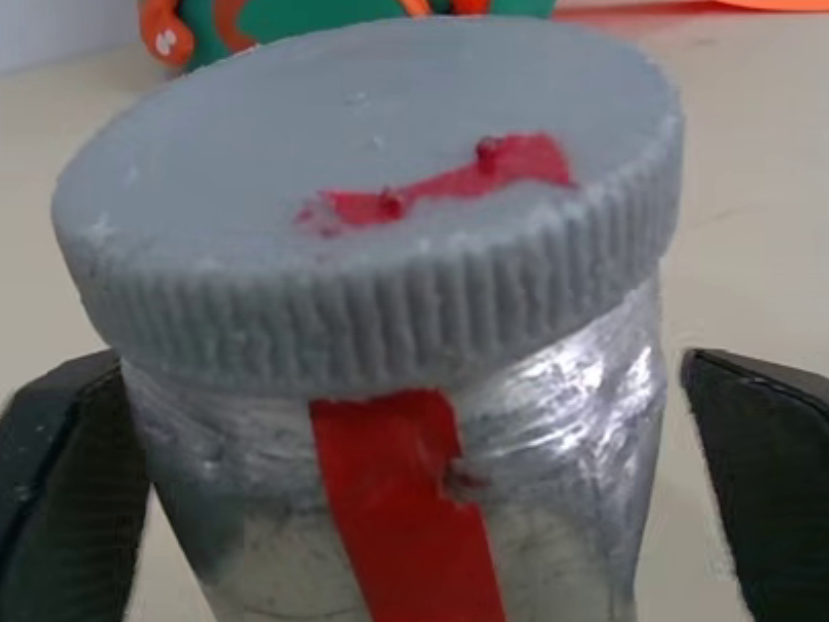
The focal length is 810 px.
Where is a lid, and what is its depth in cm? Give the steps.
Pixel: (300, 224)
Edge pixels: (62, 250), (680, 168)
Size in the image = sqrt((680 - 62)^2 + (250 - 168)^2) = 623 px
Real size ≈ 4.8 cm
Depth = focal length * real size / size in the image = 810 * 4.8 / 623 = 6.2 cm
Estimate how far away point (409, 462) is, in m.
0.059
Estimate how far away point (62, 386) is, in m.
0.077
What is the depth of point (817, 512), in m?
0.072
